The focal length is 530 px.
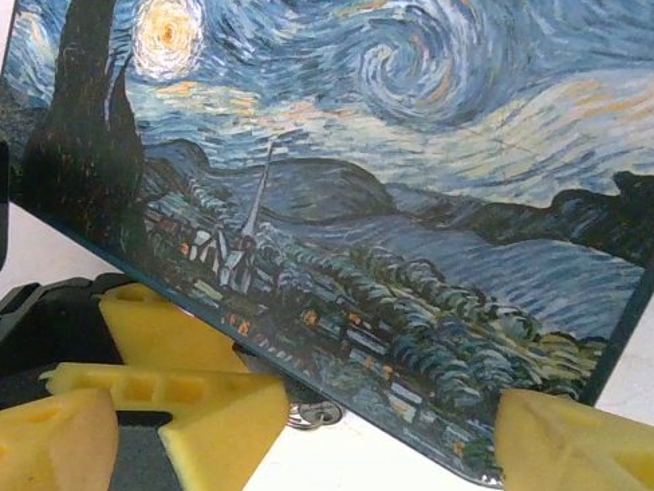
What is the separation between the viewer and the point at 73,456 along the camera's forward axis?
0.078 m

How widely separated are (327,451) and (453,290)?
122mm

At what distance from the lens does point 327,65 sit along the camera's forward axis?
0.344 ft

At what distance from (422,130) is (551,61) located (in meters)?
0.024

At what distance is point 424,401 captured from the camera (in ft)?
0.339

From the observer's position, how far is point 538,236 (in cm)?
9.3

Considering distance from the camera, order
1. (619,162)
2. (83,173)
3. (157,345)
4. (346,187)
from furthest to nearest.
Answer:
(157,345), (83,173), (346,187), (619,162)

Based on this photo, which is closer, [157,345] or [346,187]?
[346,187]

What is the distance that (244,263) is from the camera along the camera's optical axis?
0.397 feet

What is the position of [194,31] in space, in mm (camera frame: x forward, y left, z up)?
(120, 31, 50)

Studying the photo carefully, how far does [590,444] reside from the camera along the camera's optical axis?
0.073 m

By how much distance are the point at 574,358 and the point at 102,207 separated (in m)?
0.117

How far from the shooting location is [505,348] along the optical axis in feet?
0.313

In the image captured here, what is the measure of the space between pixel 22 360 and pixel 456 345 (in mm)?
129

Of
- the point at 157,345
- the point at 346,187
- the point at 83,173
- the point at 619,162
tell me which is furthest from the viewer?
the point at 157,345

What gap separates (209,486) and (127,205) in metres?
0.074

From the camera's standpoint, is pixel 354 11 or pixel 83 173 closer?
pixel 354 11

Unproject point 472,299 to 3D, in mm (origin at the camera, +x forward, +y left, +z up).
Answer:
(99, -27, -10)

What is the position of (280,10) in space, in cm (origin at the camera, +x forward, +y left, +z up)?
(10.8, 1.0, 4.9)

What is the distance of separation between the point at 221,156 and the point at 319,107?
27 mm

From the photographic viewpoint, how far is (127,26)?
0.424 ft

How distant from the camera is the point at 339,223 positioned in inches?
4.26

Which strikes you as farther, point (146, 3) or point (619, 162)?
point (146, 3)
